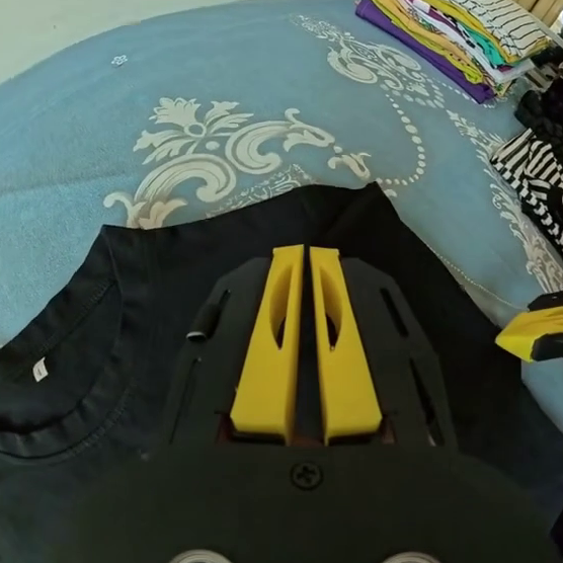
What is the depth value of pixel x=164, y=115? 10.1 inches.
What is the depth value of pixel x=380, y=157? 11.3 inches.
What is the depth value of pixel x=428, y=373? 2.7 inches.
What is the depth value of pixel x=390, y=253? 9.1 inches.
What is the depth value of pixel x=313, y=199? 9.4 inches.
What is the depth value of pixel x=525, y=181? 12.2 inches.
